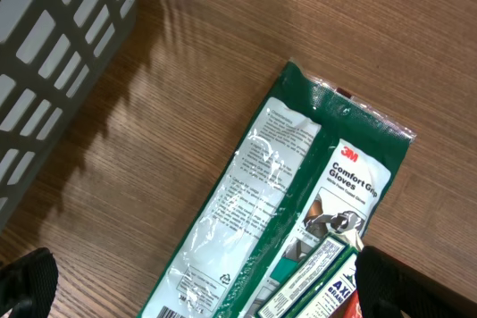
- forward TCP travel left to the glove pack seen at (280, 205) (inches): 5
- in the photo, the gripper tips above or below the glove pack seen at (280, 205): below
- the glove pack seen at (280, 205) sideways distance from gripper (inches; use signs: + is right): 2
